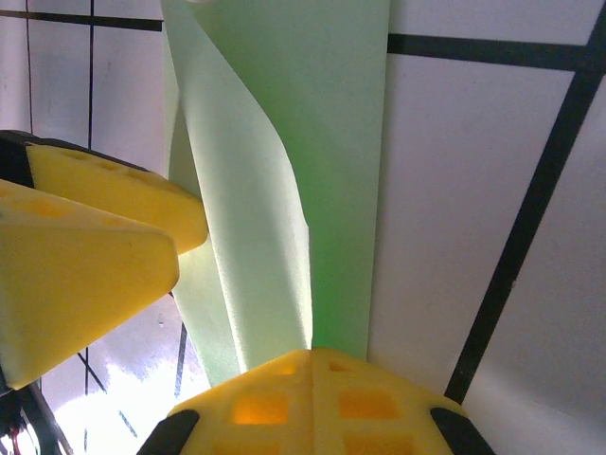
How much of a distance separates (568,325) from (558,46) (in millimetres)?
48

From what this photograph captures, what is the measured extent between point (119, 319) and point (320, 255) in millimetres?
49

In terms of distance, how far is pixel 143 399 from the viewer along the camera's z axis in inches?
7.44

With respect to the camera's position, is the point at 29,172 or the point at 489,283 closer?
the point at 489,283

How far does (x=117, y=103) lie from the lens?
0.168 metres

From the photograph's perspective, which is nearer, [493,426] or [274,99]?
[493,426]

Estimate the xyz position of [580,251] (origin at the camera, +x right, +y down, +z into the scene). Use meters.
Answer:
(0.048, 0.003, 0.063)

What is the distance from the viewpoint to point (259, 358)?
4.48 inches

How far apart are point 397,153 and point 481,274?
0.102ft

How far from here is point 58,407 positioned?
11.86 inches

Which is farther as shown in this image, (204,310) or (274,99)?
(204,310)

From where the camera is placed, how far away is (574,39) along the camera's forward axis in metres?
0.061

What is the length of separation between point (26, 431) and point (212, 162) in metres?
0.384

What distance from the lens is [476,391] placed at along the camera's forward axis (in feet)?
0.256

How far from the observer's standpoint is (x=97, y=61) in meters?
0.177

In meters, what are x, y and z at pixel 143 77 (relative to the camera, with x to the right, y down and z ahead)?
(-0.064, -0.062, 0.150)

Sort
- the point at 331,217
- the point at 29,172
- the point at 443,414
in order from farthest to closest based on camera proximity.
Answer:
the point at 29,172, the point at 331,217, the point at 443,414

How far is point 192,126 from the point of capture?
11.6 cm

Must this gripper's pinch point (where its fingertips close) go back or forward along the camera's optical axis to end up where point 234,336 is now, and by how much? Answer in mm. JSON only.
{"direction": "forward", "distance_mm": 28}

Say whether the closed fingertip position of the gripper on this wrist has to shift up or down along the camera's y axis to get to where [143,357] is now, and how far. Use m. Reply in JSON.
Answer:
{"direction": "down", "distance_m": 0.028}

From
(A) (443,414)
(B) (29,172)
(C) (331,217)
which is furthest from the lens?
(B) (29,172)

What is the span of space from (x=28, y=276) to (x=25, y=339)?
1.3cm

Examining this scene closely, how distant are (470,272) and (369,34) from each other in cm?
5.7

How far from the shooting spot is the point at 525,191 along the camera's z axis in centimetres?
6.8

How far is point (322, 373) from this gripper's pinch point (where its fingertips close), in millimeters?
18

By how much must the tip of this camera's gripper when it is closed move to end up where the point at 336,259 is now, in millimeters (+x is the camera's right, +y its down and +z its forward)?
(6, -27, 1)

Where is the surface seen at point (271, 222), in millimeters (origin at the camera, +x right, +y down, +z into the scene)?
(-9, -3, 104)
